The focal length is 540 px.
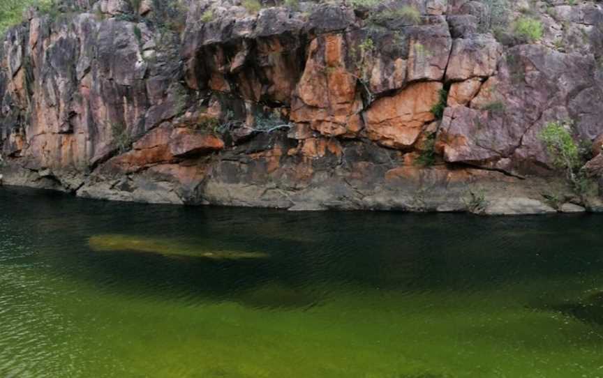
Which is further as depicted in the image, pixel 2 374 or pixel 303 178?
pixel 303 178

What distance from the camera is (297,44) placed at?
98.7 feet

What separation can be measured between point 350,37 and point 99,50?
54.3 feet

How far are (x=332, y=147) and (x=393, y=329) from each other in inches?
743

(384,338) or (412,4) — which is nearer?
(384,338)

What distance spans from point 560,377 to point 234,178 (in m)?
24.1

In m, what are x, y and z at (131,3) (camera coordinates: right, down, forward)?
(-11.33, -12.36, 36.16)

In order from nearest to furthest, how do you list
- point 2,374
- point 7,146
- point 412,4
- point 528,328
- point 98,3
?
point 2,374 → point 528,328 → point 412,4 → point 98,3 → point 7,146

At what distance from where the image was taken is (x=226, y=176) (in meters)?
32.7

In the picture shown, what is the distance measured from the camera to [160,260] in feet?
65.4

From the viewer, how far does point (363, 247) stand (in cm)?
2173

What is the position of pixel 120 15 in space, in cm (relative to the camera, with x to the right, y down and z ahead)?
(-1182, -1132, 3538)

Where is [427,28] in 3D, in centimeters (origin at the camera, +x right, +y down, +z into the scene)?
(664, -848, 2859)

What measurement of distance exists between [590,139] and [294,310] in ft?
68.4

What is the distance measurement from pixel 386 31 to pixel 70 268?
64.9ft

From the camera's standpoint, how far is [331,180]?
3084 centimetres

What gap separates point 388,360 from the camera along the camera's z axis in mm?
11664

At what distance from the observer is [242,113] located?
33.0 m

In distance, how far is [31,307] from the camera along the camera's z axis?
49.5 feet

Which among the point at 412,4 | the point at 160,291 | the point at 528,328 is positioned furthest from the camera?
the point at 412,4

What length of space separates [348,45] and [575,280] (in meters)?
17.4

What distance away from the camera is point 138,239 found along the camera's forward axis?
23250 millimetres

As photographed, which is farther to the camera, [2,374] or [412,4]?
[412,4]
